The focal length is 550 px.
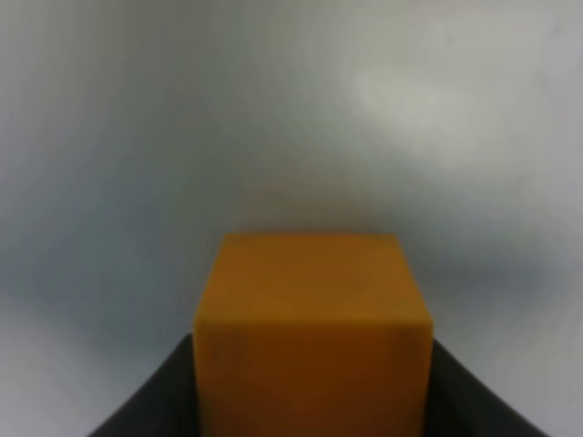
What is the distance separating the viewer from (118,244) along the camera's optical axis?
0.15 meters

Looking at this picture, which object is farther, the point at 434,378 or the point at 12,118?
the point at 12,118

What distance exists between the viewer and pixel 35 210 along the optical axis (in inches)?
5.81

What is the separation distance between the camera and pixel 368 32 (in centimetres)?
12.8

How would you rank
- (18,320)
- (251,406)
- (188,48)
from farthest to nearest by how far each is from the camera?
1. (18,320)
2. (188,48)
3. (251,406)

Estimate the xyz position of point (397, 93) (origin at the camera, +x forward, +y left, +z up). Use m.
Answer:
(0.132, -0.024, 0.031)

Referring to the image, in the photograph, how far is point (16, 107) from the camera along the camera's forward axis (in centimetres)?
13.9

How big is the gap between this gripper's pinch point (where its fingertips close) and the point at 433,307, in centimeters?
4.4

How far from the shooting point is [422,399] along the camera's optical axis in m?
0.10

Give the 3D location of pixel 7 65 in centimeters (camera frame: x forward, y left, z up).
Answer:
(13.5, 7.0, 3.8)

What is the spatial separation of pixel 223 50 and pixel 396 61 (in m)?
0.04

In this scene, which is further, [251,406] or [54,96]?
[54,96]

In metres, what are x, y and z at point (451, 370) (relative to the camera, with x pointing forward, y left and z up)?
(0.102, -0.028, -0.027)

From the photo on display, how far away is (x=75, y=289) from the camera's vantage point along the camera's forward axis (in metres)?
0.15

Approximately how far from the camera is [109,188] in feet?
0.47

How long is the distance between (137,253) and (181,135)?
1.40 inches

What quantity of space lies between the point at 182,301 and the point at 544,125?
0.10 m

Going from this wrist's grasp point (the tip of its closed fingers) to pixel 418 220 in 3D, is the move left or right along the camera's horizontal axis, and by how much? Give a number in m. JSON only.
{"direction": "right", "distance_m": 0.028}

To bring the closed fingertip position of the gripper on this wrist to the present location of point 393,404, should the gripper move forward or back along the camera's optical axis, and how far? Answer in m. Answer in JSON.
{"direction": "back", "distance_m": 0.026}

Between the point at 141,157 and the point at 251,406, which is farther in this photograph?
the point at 141,157

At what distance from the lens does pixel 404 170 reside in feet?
0.46

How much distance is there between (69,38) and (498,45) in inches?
3.94

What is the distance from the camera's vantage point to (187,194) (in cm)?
14.4

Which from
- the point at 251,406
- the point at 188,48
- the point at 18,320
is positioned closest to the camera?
the point at 251,406

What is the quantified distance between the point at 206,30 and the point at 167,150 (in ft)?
0.10

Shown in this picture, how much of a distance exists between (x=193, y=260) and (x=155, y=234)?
1.2cm

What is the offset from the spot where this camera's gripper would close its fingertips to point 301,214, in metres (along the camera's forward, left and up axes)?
(0.021, 0.002, 0.032)
